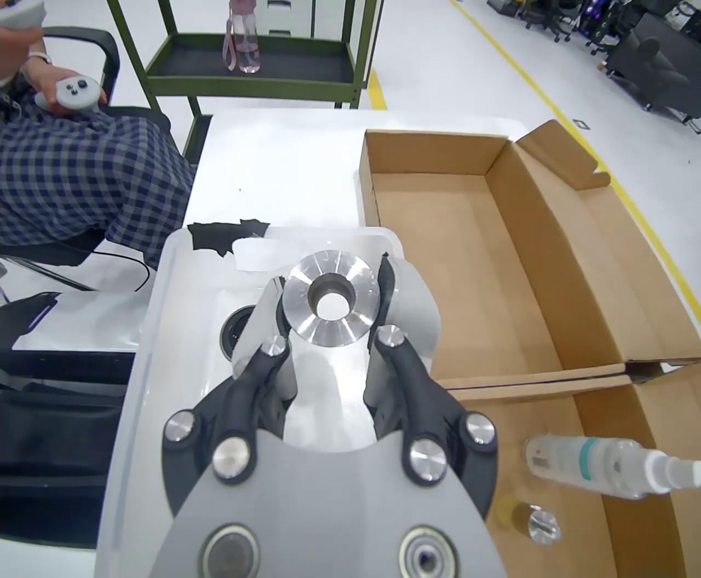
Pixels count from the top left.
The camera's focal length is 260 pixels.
**Question:** How far is the surface at (x=133, y=82) from me, looking through this camera?
Options: 1.431m | 0.790m | 2.592m
**Answer:** 1.431m

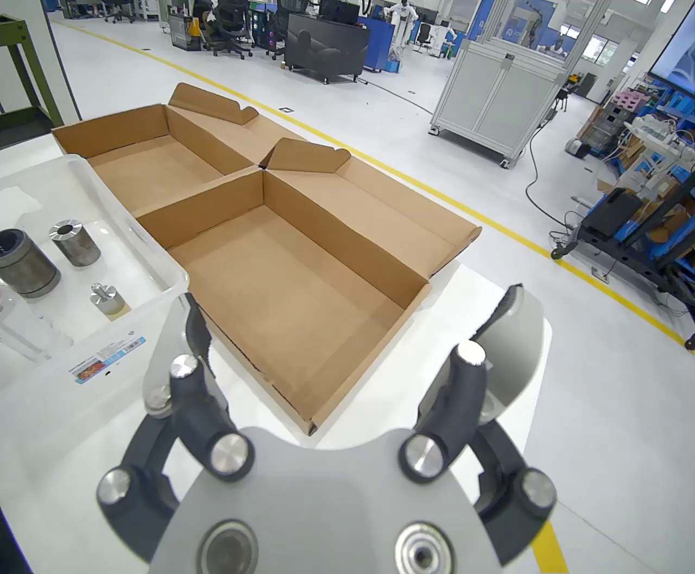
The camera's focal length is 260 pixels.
**Question:** How far is the surface at (x=560, y=66) from me, looking through this camera?
Options: 0.995m | 1.966m | 3.887m | 0.503m
**Answer:** 1.966m

